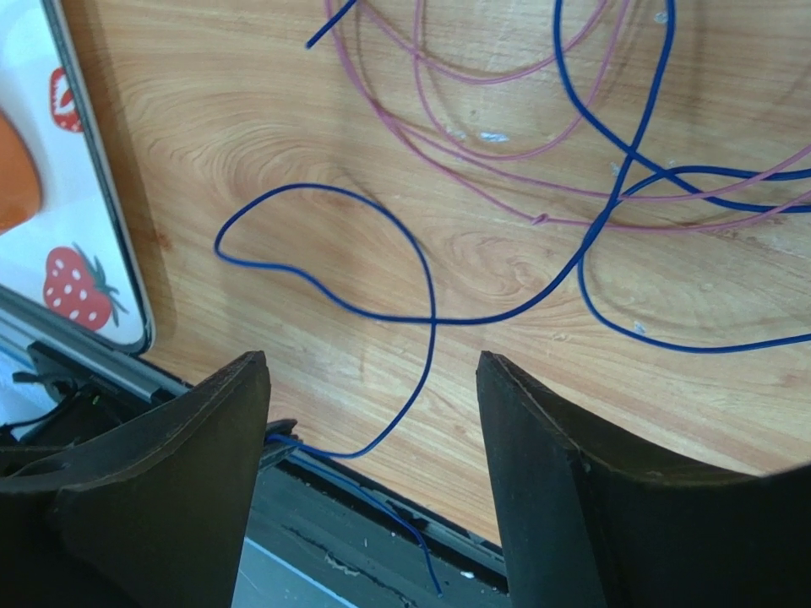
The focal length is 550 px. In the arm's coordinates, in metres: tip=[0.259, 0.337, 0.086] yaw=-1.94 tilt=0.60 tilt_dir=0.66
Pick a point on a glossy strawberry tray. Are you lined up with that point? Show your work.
Glossy strawberry tray: at (59, 260)
Where the gripper would land if lowered vertically: (470, 256)
Gap right in the image ≈ -0.286 m
Gap up in the image ≈ -0.078 m
Image right, in the arm's axes = (cos(yaw), sin(yaw)) = (cos(-1.94), sin(-1.94)) = (-0.361, -0.933)
Image up, in the arm's axes = (-sin(yaw), cos(yaw)) = (0.933, -0.361)
Move = gap right × image right + gap up × image up = -0.286 × (-0.361, -0.933) + (-0.078) × (0.933, -0.361) = (0.030, 0.295) m
Goal = tip + move = (0.259, 0.337) + (0.030, 0.295) = (0.289, 0.632) m
Length of the move = √(0.030² + 0.295²) = 0.297 m
Lined up (within 0.02 m)? 0.297 ≥ 0.02, so no
